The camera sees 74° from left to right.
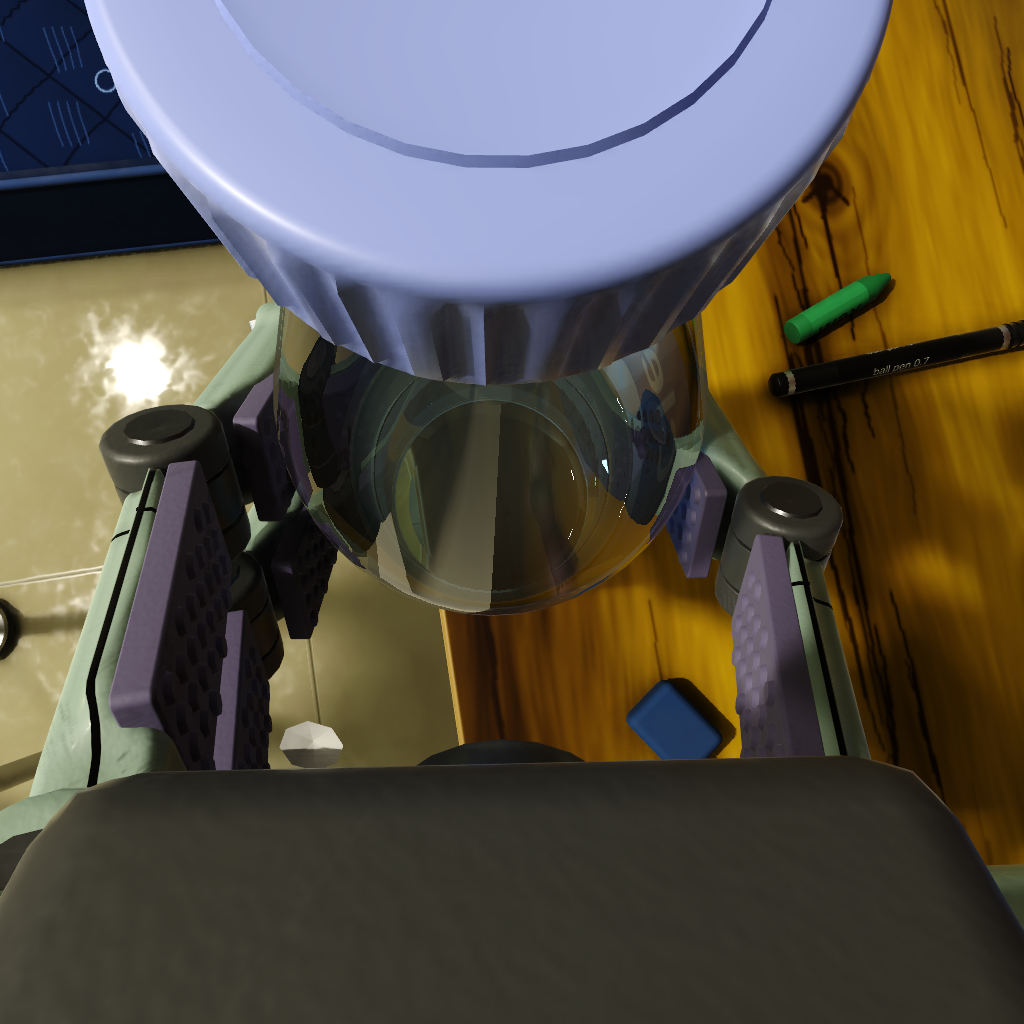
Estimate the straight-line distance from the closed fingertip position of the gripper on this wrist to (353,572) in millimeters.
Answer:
888

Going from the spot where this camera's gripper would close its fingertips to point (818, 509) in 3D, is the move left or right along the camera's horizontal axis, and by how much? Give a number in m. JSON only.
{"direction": "right", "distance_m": 0.048}

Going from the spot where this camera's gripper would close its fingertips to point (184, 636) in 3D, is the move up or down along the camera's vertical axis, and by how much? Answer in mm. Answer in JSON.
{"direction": "down", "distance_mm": 26}

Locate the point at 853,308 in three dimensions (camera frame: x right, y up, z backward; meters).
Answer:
(0.121, 0.072, -0.240)

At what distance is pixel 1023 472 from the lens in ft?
0.80

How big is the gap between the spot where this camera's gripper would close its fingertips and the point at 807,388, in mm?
153

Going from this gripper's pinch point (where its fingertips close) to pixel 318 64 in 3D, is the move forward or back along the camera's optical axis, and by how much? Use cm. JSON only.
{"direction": "back", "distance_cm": 10.6}

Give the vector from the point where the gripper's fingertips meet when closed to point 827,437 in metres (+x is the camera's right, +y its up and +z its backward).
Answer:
(0.116, 0.013, -0.110)

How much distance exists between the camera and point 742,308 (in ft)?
0.81

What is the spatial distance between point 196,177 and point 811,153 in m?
0.02

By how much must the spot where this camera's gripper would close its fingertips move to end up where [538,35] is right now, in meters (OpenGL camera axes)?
(0.005, 0.005, 0.105)

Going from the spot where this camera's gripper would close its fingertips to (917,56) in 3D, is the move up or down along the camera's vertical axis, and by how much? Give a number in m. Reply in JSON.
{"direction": "up", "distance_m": 0.160}

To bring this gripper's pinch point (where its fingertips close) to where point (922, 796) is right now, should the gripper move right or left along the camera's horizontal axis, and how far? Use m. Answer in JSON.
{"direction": "right", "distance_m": 0.018}

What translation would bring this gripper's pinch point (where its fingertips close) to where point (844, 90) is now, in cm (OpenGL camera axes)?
(1.7, 0.3, 10.5)

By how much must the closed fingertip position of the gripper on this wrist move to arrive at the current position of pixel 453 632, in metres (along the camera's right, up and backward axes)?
(-0.016, -0.055, -0.099)

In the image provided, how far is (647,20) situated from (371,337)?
18 millimetres

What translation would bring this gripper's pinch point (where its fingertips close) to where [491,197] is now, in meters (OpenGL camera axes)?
(0.003, -0.002, 0.106)

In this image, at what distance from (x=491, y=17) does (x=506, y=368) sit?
0.049 ft

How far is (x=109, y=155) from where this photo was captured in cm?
84.1

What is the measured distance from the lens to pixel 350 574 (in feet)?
3.23
